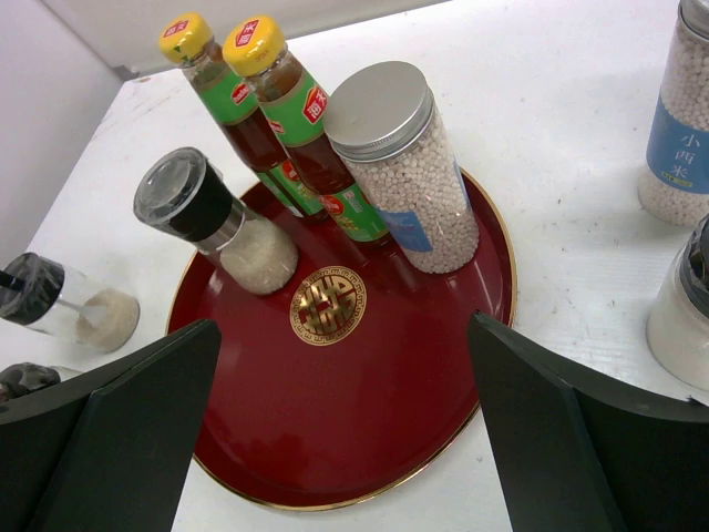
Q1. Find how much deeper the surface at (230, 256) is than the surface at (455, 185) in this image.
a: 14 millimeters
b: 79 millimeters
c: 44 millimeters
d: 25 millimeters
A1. b: 79 millimeters

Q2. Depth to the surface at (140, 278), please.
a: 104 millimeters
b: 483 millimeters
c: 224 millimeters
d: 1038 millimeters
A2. b: 483 millimeters

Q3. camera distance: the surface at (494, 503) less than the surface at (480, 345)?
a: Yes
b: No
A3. b: No

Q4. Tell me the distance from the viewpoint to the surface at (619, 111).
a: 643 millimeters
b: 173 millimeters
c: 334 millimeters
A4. c: 334 millimeters

